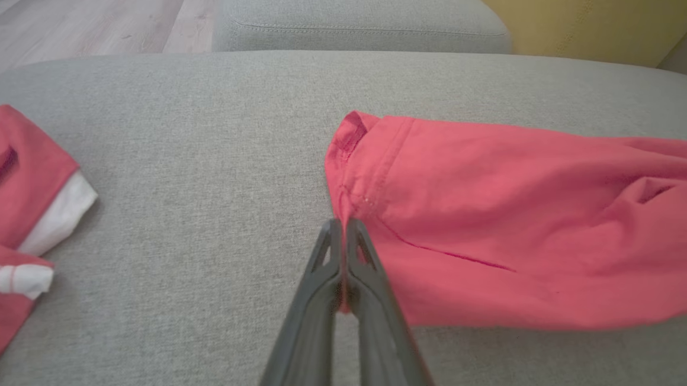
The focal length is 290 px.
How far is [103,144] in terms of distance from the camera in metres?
0.194

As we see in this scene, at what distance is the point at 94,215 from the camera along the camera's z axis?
0.157 meters

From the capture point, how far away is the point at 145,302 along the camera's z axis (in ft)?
0.430

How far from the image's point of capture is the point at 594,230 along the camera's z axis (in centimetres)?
15.0

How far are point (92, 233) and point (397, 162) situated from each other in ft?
0.549

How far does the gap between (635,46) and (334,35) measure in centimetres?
56.8

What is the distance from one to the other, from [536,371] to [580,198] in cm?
9.8

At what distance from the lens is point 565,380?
129 mm

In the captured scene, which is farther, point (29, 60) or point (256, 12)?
point (29, 60)

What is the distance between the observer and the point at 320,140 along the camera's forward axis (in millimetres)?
211

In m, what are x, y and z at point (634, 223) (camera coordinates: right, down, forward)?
(0.148, 0.015, 0.140)

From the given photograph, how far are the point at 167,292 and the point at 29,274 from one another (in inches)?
2.09

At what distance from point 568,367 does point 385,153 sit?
13.9 cm

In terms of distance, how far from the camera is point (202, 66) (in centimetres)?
27.6

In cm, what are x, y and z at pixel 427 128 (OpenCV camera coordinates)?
(5.0, -3.8, 17.4)

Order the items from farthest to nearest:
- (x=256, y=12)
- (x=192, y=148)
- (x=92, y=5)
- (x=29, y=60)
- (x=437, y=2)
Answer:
(x=92, y=5), (x=29, y=60), (x=437, y=2), (x=256, y=12), (x=192, y=148)

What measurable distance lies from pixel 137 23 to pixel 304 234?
4.745 feet

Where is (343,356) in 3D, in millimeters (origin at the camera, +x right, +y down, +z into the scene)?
(0, 73, 126)

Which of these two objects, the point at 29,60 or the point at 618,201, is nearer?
the point at 618,201

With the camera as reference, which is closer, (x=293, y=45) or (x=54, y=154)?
(x=54, y=154)

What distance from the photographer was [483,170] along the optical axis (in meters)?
0.156

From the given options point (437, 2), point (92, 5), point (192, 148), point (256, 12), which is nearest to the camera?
point (192, 148)

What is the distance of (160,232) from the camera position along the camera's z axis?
0.154 m
